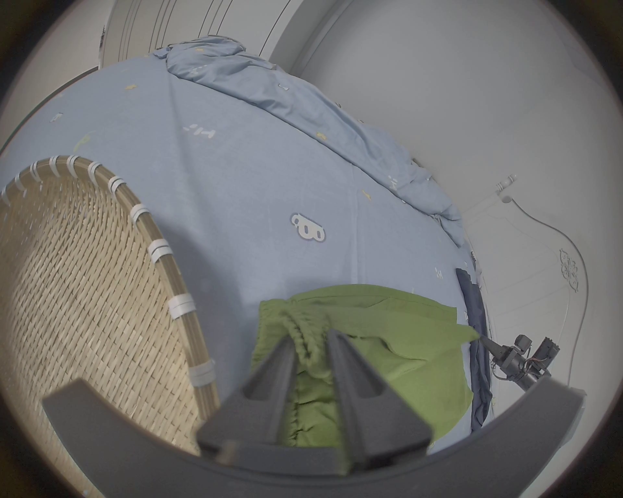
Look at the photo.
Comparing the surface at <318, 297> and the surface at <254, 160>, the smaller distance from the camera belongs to the surface at <318, 297>.
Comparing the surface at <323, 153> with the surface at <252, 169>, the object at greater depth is the surface at <323, 153>.
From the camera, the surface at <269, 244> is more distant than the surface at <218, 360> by 7.1 centimetres.
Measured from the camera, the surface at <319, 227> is 22.7 centimetres away.
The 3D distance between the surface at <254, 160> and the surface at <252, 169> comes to 2.3 centimetres.
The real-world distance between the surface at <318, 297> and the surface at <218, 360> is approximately 10.3 centimetres.
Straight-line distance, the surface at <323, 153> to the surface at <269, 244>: 26.9 centimetres.
